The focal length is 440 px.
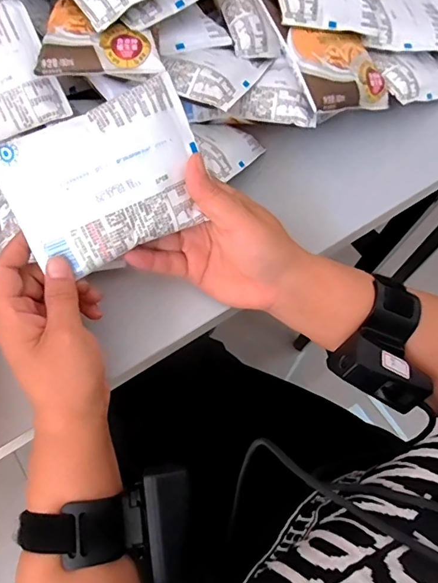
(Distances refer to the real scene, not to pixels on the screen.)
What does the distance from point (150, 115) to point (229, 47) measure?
0.518 ft

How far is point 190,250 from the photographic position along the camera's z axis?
343mm

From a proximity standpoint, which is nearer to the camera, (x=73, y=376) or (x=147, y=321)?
(x=73, y=376)

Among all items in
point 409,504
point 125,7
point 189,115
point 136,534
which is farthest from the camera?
point 189,115

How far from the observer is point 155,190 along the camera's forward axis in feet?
0.981

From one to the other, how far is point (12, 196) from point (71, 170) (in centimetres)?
4.2

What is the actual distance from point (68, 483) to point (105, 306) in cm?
13.4

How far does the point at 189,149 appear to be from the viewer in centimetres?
31.1

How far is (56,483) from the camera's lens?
0.828 ft

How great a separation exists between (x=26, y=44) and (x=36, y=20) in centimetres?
5.0

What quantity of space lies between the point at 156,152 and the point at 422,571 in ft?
0.913

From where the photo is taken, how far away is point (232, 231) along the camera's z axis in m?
0.307

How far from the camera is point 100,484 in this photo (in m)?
0.262

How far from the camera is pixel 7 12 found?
35.2 cm

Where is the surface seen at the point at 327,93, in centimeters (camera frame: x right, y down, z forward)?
(9.0, -16.5, 38.5)

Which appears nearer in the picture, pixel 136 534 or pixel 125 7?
pixel 136 534

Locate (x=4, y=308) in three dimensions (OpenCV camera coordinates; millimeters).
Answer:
(-134, 11, 267)

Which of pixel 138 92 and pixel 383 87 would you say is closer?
pixel 138 92

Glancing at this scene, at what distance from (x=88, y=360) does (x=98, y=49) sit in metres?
0.238

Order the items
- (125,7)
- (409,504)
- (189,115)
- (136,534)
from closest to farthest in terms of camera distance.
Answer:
1. (409,504)
2. (136,534)
3. (125,7)
4. (189,115)

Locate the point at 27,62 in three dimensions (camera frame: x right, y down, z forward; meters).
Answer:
(-0.152, -0.180, 0.353)

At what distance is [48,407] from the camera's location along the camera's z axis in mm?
265

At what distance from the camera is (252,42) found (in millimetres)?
402
